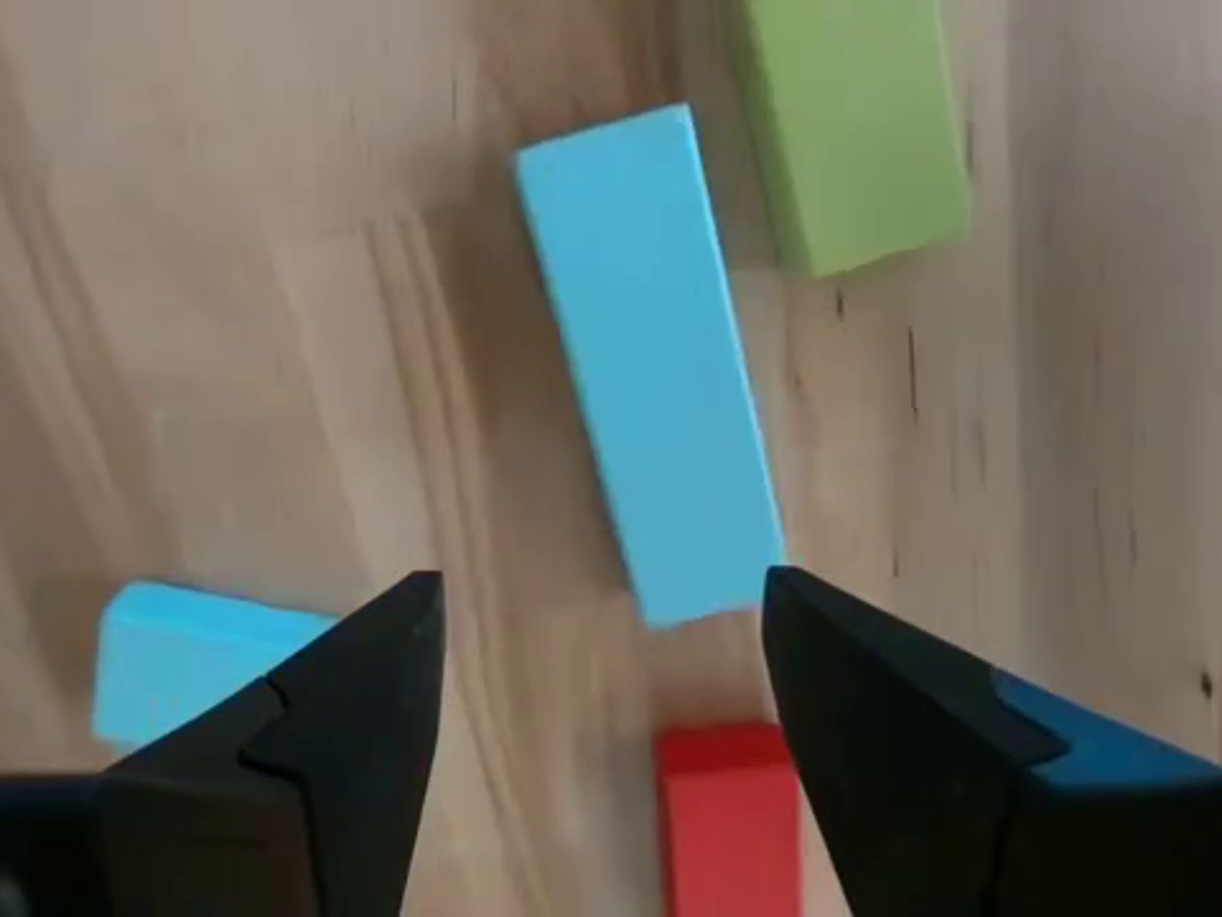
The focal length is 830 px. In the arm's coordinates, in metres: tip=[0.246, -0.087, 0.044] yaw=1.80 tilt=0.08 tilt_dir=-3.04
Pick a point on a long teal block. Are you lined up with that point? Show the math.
Long teal block: pixel (647, 362)
Spot straight below the gripper: (585, 473)
Offset right in the image ≈ 0.010 m
Offset up in the image ≈ 0.024 m
Image right, in the arm's axes = (cos(yaw), sin(yaw)) = (cos(1.80), sin(1.80)) = (-0.227, 0.974)
Image up, in the arm's axes = (-sin(yaw), cos(yaw)) = (-0.974, -0.227)
Move = offset right * image right + offset up * image up = 0.010 * (-0.227, 0.974) + 0.024 * (-0.974, -0.227) = (-0.026, 0.004) m
Goal = tip + move = (0.246, -0.087) + (-0.026, 0.004) = (0.220, -0.083) m
Length of the move = sqrt((-0.026)^2 + 0.004^2) = 0.026 m
Lined up (within 0.02 m)? 0.026 >= 0.02, so no
